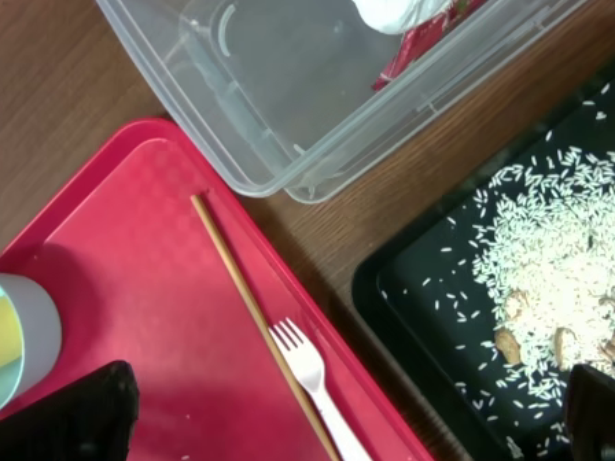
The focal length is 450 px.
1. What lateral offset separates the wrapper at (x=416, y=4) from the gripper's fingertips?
It's 3.9 cm to the right.
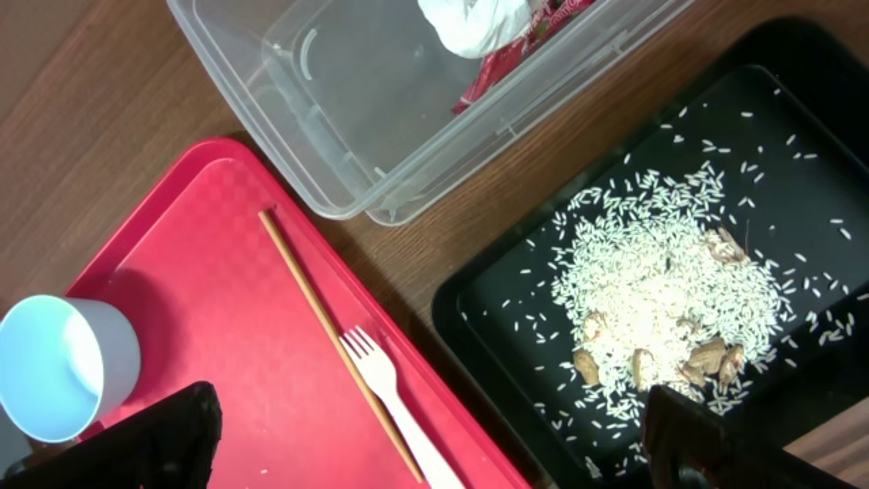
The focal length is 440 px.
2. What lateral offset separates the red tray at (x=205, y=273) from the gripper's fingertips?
It's 19.5 cm to the left.
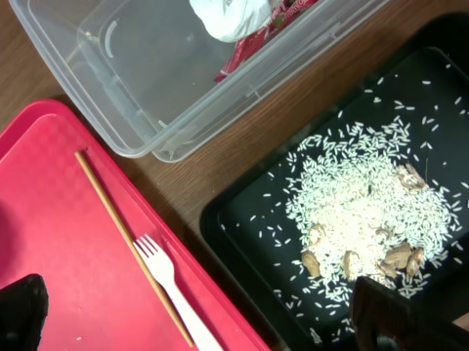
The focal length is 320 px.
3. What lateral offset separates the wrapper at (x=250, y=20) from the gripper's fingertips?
It's 4.5 cm to the right.
